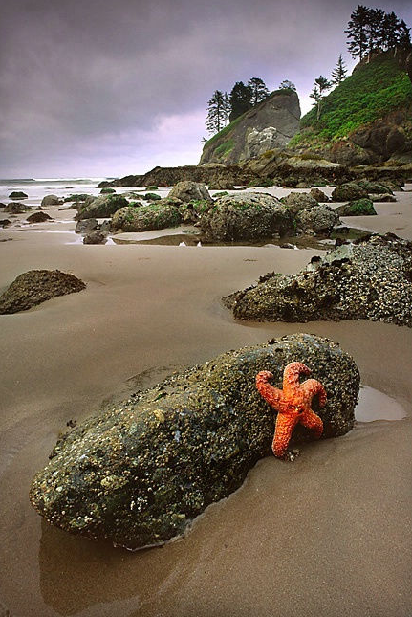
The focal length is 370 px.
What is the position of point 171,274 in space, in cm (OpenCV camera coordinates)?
(-50, -50, 532)

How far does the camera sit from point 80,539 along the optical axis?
5.11 feet

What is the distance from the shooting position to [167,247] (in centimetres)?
752

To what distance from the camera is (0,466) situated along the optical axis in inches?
75.9

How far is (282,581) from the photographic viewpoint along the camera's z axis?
4.60 ft

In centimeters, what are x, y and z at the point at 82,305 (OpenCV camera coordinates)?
(-134, -3, 399)

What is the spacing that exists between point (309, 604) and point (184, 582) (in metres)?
0.46

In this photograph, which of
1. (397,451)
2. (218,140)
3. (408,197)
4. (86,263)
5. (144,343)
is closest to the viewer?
(397,451)

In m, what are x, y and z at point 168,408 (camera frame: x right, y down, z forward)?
(-0.18, 0.47, 1.73)

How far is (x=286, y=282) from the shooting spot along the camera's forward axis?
3712 mm

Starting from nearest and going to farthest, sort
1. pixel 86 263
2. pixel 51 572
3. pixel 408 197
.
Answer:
pixel 51 572 → pixel 86 263 → pixel 408 197

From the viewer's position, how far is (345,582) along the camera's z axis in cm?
138

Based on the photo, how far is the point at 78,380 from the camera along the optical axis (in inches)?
103

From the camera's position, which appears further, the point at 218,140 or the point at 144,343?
the point at 218,140

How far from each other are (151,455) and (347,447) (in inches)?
43.3

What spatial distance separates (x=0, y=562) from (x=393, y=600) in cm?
151

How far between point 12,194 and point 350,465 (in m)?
31.1

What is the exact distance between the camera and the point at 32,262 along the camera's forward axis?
6089 mm

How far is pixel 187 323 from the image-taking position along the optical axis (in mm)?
3512

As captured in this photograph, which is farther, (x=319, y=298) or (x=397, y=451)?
(x=319, y=298)

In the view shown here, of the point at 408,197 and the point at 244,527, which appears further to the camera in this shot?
the point at 408,197

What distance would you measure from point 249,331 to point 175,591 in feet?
7.32

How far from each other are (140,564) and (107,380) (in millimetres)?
1330
